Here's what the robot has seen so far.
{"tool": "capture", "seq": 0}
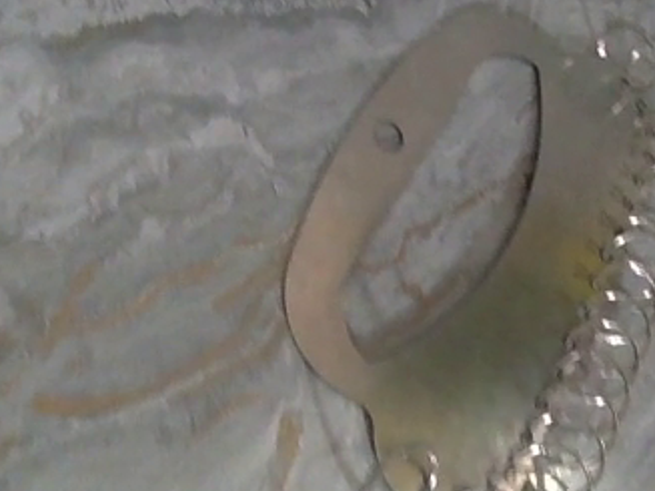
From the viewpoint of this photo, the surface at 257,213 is 18.3 cm away.
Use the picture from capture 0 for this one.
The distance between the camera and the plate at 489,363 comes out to 19.6 cm.
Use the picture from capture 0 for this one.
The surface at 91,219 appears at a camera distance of 16.9 cm.
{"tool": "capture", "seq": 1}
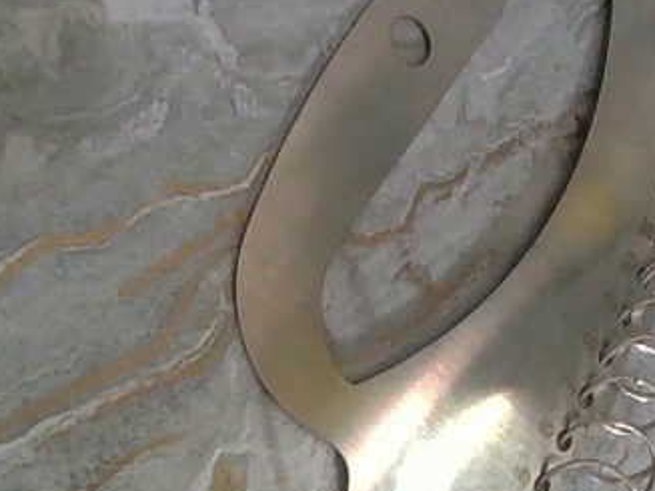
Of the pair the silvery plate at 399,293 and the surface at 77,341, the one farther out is the silvery plate at 399,293.
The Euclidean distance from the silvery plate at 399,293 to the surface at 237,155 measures 3.5 cm.
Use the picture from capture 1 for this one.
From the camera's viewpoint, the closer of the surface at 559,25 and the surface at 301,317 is the surface at 301,317.
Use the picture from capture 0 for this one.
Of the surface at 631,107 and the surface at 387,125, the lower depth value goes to the surface at 387,125.
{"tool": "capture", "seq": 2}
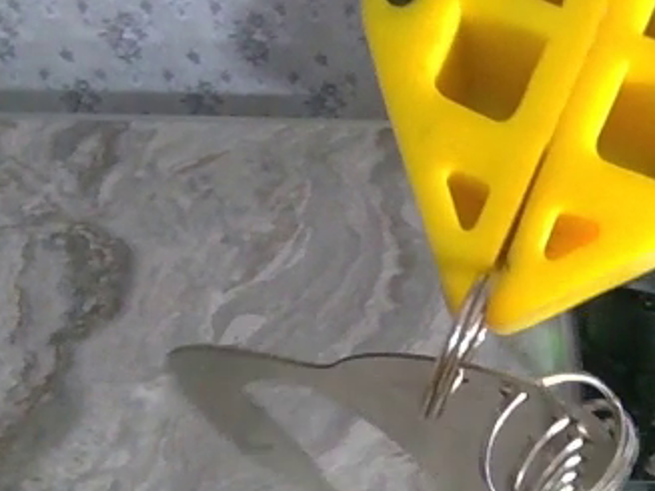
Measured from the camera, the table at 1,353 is 51.6 cm away.
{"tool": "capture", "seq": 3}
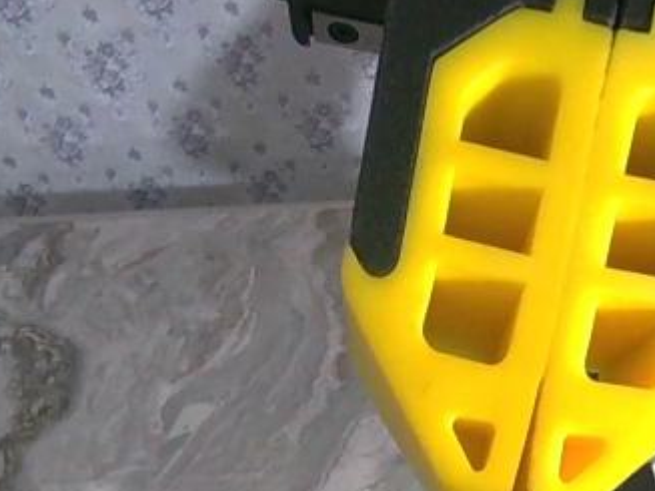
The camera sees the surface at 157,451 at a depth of 49.8 cm.
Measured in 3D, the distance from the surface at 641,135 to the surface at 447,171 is 2.6 cm.
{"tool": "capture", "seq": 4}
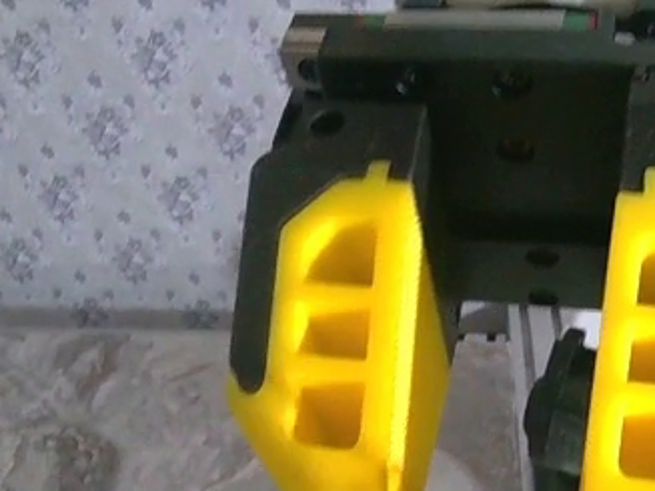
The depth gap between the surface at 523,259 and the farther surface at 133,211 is 63.3 cm.
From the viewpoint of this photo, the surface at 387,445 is 11.0 cm away.
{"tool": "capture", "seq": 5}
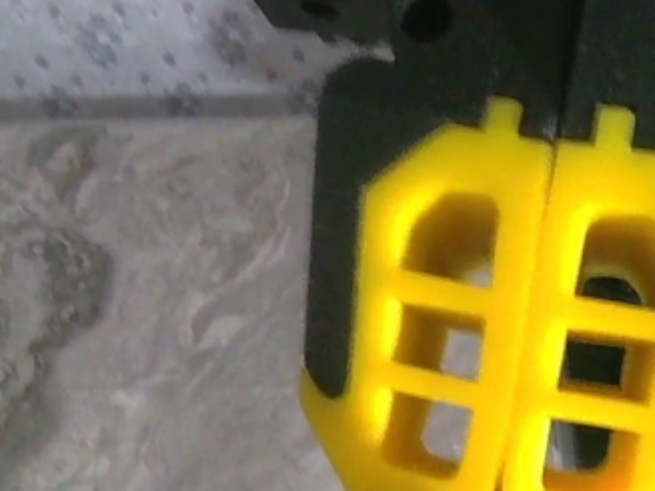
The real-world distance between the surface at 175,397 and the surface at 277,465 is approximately 8.1 cm.
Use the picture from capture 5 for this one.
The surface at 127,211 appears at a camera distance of 60.8 cm.
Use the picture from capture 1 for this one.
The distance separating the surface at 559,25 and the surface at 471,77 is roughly 2.8 cm.
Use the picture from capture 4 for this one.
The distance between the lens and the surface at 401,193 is 12.0 cm.
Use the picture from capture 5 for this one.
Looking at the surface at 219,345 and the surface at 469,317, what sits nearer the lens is the surface at 469,317.
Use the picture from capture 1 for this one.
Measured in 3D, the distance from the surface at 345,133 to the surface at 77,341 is 5.1 cm.
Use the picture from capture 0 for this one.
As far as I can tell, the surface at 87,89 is 17.6 cm from the camera.
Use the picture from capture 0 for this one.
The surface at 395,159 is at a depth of 20.1 cm.
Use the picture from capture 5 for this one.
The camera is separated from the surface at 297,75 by 74.2 cm.
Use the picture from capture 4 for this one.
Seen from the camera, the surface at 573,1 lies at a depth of 13.9 cm.
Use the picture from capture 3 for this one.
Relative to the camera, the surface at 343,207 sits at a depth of 68.9 cm.
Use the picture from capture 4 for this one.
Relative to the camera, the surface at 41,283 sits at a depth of 84.2 cm.
